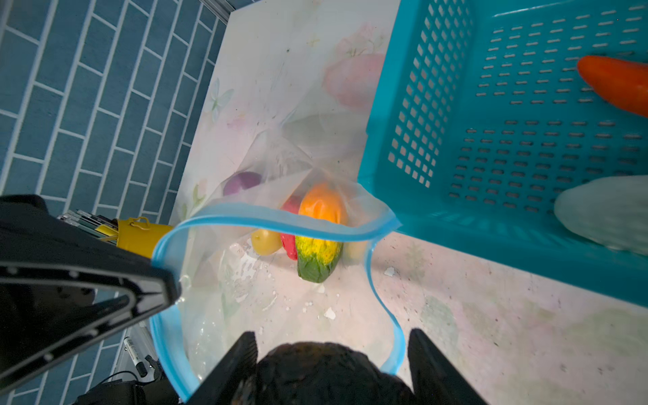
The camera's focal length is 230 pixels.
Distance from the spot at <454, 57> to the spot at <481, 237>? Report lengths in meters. approx 0.187 m
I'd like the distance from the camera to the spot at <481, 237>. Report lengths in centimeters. That's 12.8 cm.
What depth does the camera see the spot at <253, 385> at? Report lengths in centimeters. 7.5 cm or so.
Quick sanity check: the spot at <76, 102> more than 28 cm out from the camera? Yep.
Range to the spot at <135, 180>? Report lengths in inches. Estimated at 21.6 in.
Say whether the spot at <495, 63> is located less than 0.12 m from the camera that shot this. Nope.
